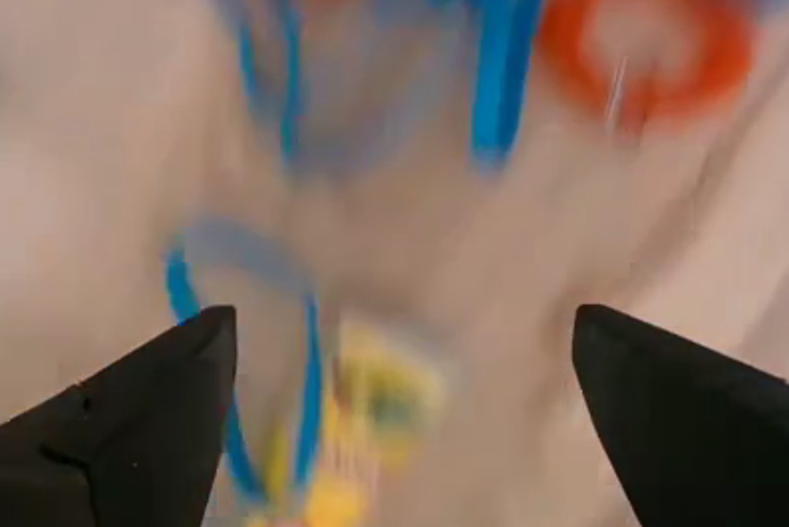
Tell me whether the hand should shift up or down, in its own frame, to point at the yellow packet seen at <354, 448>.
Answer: down
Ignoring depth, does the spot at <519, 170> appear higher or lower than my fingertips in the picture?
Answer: higher
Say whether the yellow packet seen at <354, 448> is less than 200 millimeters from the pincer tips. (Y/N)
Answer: Y
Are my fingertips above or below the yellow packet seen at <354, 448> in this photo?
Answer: above
